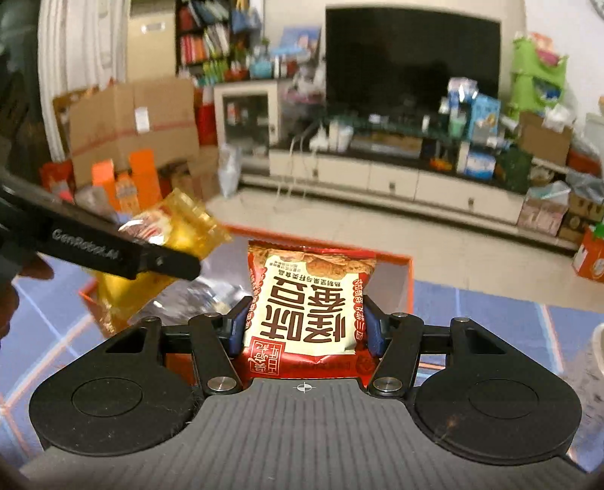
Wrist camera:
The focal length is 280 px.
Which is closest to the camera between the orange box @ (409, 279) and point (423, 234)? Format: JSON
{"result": "orange box @ (409, 279)"}
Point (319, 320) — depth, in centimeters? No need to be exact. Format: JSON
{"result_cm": 12}
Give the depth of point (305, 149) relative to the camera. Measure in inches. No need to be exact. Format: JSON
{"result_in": 57}
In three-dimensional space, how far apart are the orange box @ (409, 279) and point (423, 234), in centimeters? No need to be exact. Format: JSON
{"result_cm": 113}
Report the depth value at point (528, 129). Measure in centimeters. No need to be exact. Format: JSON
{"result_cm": 100}
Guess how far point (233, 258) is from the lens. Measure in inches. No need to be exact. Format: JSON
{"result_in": 13}
